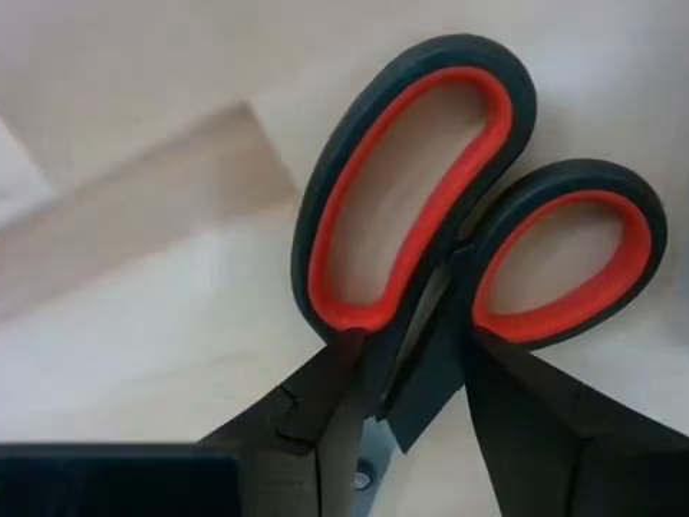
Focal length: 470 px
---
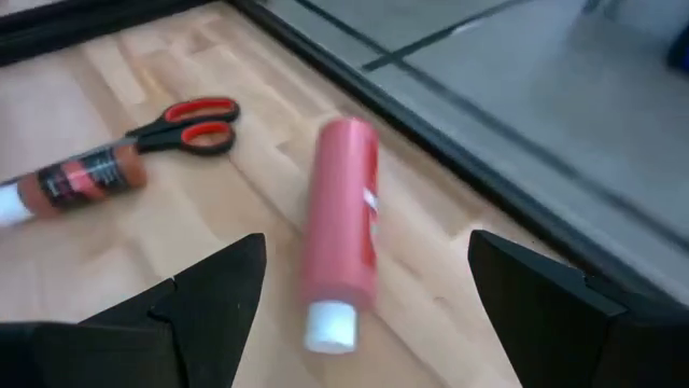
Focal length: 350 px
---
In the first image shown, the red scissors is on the right.
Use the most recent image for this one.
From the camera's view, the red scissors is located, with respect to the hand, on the left.
